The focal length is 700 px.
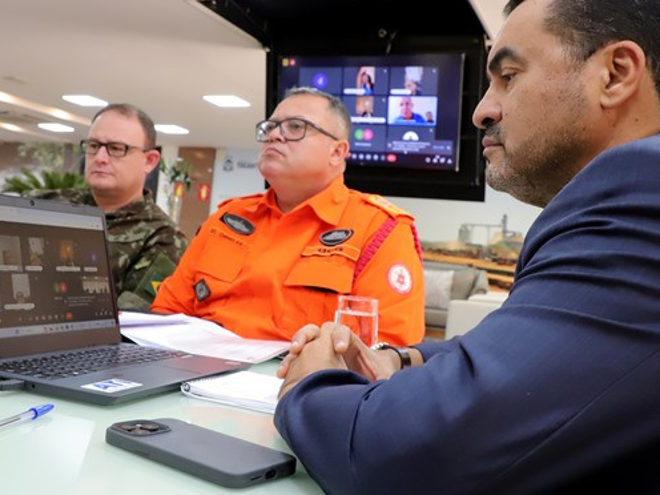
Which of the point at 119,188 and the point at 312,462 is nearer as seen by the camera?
the point at 312,462

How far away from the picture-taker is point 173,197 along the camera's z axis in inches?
510

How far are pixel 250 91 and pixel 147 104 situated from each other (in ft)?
6.79

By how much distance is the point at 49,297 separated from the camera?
1123 mm

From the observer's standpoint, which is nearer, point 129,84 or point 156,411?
point 156,411

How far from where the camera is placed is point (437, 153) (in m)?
3.85

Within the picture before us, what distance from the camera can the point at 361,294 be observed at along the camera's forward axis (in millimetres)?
1840

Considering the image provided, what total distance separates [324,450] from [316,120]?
1577 millimetres

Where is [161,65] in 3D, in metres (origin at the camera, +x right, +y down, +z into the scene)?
(-1.76, -1.89, 7.30)

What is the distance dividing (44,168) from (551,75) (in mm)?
14162

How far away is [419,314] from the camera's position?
74.7 inches

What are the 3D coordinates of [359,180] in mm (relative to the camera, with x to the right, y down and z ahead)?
(172, -389, 4070)

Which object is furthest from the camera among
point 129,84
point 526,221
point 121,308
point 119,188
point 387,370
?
point 526,221

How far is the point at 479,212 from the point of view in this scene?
35.2ft

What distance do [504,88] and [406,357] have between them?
0.44 m

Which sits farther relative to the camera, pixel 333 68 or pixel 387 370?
pixel 333 68

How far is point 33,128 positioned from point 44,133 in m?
0.56

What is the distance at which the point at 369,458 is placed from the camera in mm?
589

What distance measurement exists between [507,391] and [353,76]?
3.70m

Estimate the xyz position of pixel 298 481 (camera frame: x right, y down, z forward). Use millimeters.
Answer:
(-30, 222, 669)

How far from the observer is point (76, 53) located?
7161 mm

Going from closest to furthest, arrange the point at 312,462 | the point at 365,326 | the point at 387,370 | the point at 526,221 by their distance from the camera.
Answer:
1. the point at 312,462
2. the point at 387,370
3. the point at 365,326
4. the point at 526,221

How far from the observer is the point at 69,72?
7982 millimetres
